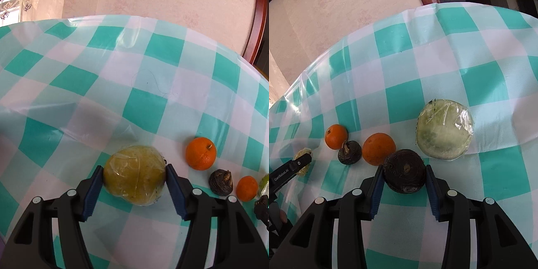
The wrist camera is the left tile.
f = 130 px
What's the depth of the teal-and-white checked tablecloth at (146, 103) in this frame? 18.4 centimetres
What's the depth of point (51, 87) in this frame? 13.6 centimetres
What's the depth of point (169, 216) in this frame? 11.3 centimetres
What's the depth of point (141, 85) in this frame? 18.3 centimetres
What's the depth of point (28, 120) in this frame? 11.8 centimetres
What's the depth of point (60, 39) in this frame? 16.7 centimetres
